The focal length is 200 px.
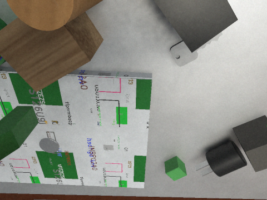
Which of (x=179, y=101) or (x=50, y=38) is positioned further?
(x=179, y=101)

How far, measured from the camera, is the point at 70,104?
0.633ft

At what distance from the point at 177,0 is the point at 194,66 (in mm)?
72

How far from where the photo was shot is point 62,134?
0.214 m

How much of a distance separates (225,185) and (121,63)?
0.709 ft

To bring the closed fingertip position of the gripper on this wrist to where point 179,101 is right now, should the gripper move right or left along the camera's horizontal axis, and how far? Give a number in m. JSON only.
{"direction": "right", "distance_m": 0.038}

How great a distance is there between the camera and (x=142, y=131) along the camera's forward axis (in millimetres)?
206

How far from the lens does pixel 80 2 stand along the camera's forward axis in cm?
8.5

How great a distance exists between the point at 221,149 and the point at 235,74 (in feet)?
0.271

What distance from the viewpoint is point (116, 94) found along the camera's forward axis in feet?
0.604

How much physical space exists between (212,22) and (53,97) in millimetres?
148

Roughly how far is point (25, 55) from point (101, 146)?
0.126m

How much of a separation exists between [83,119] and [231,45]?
0.152m

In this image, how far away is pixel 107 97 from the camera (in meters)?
0.186

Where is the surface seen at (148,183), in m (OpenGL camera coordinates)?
(0.021, -0.113, -0.270)

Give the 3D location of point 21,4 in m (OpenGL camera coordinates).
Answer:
(-0.043, 0.037, -0.079)

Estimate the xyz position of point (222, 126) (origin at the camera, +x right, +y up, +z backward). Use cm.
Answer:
(9.6, -2.9, -21.1)

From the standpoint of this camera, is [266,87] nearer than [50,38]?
No

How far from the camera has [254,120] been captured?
20.3 centimetres

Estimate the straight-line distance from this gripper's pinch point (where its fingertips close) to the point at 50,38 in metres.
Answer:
0.078

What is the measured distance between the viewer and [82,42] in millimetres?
129

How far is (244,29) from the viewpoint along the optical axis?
6.19 inches

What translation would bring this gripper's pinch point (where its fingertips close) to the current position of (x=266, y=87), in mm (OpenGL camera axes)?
(117, 19, -91)
